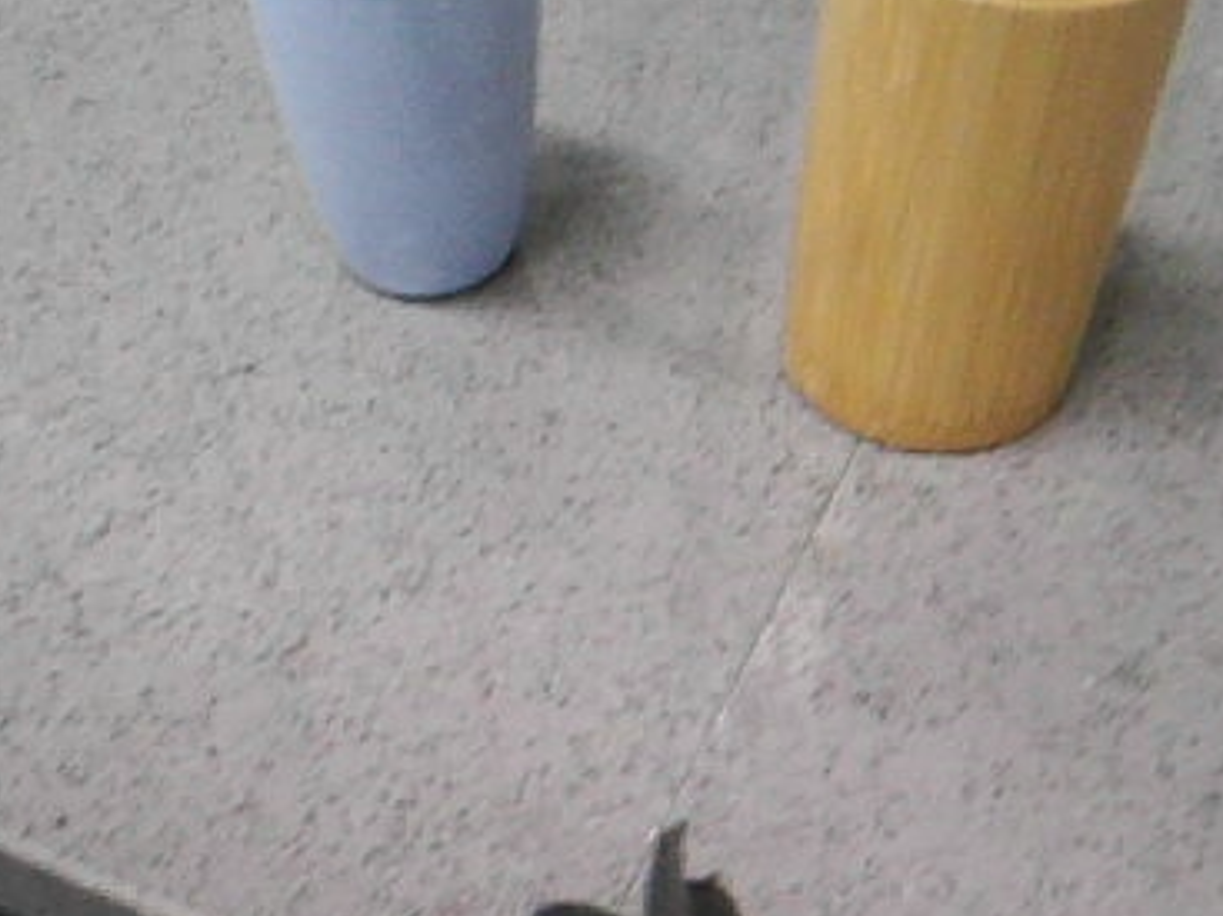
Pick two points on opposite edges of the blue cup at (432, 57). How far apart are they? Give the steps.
Physical size ≈ 7.0 cm
Endpoints: (260, 52), (533, 60)
Size in pixels = √((533 − 260)² + (60 − 52)²) = 273 px
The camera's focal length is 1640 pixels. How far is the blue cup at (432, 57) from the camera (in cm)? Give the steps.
Distance = focal length × physical size / size in pixels = 1640 × 7.0 / 273 = 42.1 cm
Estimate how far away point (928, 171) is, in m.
0.375
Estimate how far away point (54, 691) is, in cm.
38.9
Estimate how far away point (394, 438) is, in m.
0.444
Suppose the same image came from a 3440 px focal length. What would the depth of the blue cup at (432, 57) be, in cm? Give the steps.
Distance = focal length × physical size / size in pixels = 3440 × 7.0 / 273 = 88.2 cm
